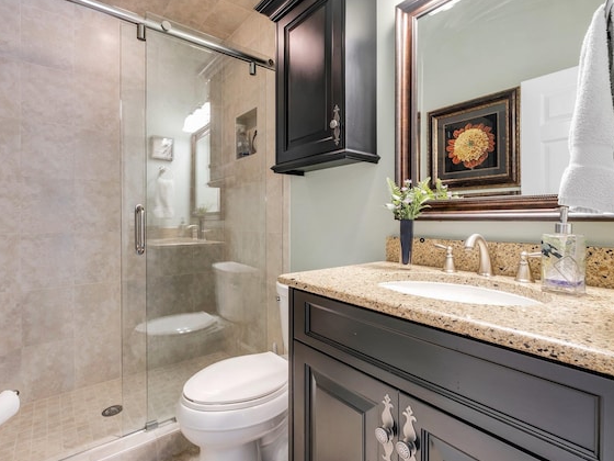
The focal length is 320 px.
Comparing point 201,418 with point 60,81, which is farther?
point 60,81

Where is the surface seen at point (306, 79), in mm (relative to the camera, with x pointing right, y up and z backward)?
(-5, 674, -1409)

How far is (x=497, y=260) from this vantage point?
1024 mm

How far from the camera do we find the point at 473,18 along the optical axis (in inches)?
44.4

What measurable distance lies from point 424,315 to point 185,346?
158 centimetres

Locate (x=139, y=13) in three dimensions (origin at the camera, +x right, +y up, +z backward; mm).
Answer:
(-1142, 1475, -2100)

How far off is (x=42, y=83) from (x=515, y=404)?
263cm

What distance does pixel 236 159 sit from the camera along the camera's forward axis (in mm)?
1983

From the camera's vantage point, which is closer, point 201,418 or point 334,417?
point 334,417

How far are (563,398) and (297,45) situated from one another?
1531mm

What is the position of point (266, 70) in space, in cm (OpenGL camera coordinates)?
(-25, 100, -197)

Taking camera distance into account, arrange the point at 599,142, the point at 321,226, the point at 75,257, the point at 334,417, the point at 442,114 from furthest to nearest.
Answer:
the point at 75,257, the point at 321,226, the point at 442,114, the point at 334,417, the point at 599,142

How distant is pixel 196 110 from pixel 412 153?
4.05ft

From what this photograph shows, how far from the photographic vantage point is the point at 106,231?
2082 millimetres

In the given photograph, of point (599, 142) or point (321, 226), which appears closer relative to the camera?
point (599, 142)

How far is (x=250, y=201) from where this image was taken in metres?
2.01

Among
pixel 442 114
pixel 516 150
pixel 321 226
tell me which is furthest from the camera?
pixel 321 226

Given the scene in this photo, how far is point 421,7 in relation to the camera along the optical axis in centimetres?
124

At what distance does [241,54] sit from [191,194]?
857 mm

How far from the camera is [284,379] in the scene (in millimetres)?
1333

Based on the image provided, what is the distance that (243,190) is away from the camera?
199 cm

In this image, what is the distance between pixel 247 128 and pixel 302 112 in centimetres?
68

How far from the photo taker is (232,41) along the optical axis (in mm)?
2365
